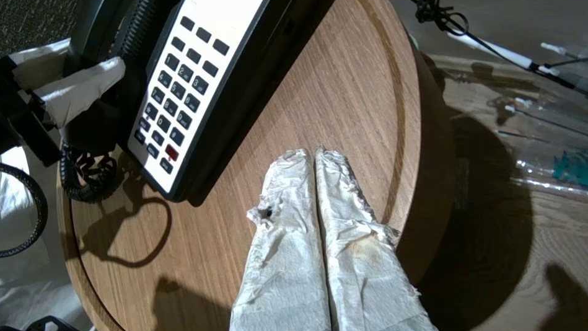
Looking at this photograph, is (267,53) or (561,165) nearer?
(267,53)

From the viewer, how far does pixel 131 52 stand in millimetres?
328

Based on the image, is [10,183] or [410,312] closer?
[410,312]

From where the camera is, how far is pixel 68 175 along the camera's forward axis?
42.9cm

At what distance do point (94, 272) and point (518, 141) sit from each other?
0.715 m

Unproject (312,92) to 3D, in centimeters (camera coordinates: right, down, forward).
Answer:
(1.4, -5.5, 30.7)

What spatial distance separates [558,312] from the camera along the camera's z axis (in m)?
0.699

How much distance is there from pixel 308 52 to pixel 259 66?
0.042 metres

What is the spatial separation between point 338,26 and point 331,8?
0.057ft

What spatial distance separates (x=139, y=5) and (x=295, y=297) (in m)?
0.308

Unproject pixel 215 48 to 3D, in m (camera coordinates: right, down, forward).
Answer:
(-0.059, -0.087, 0.297)

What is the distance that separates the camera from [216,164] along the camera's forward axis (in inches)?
13.21

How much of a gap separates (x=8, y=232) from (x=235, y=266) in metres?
0.484

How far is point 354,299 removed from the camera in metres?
0.078

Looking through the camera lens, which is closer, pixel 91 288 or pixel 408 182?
pixel 408 182

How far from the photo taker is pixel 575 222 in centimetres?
69.8

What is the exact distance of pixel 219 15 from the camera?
297mm

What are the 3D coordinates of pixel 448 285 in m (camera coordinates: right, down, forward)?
(0.309, 0.241, 0.793)

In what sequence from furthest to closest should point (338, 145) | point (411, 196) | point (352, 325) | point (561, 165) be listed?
point (561, 165), point (338, 145), point (411, 196), point (352, 325)

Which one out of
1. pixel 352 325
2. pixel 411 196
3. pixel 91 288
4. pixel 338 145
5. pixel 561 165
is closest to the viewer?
pixel 352 325

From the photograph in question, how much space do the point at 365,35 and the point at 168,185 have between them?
193 millimetres

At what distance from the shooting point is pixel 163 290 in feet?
1.155

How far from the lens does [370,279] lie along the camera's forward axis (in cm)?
8.2
